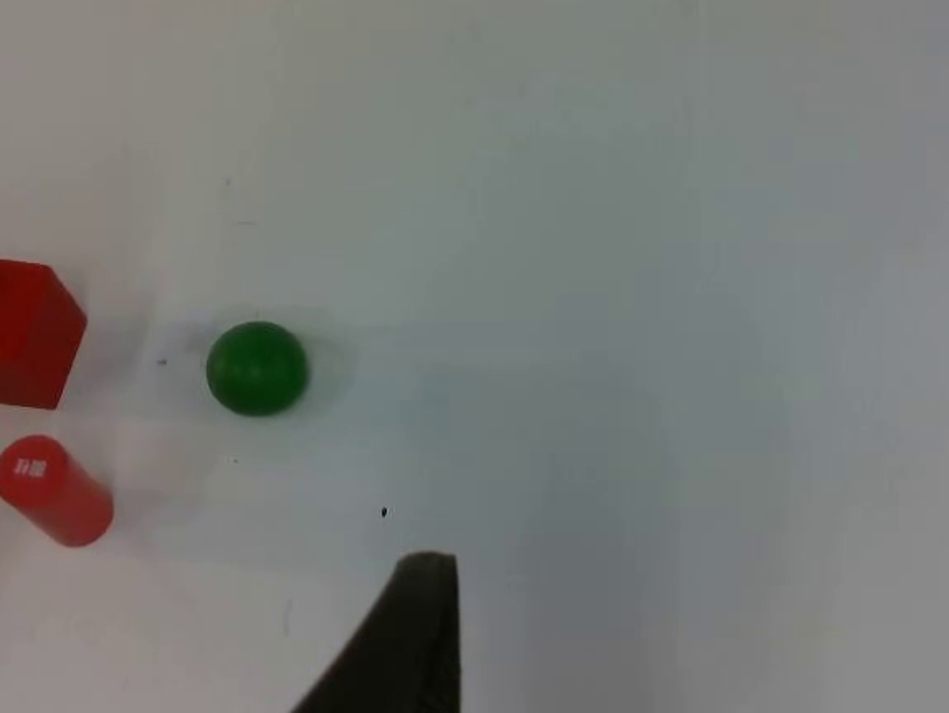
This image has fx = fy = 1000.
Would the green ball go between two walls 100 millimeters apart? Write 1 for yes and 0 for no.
1
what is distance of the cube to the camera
Maybe 431 millimeters.
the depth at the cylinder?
Estimated at 388 millimeters.
